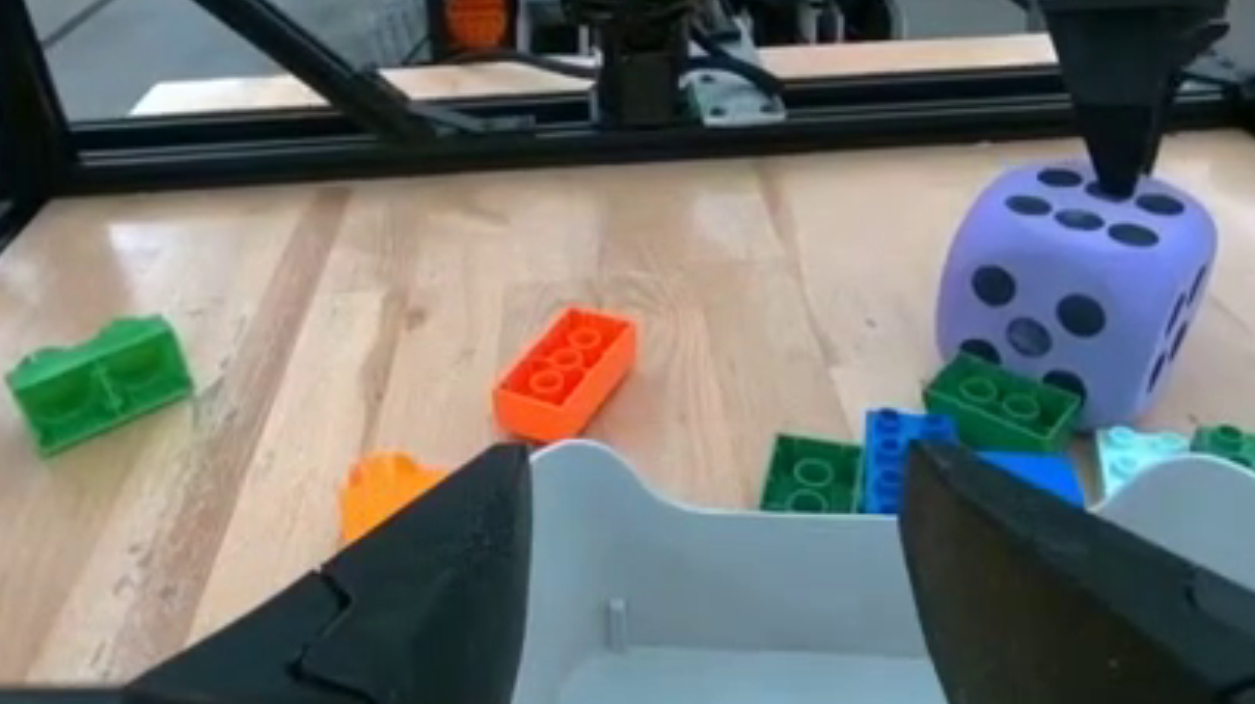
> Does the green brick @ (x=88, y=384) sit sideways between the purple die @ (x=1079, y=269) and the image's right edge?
No
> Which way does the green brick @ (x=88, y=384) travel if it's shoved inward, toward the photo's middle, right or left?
Right
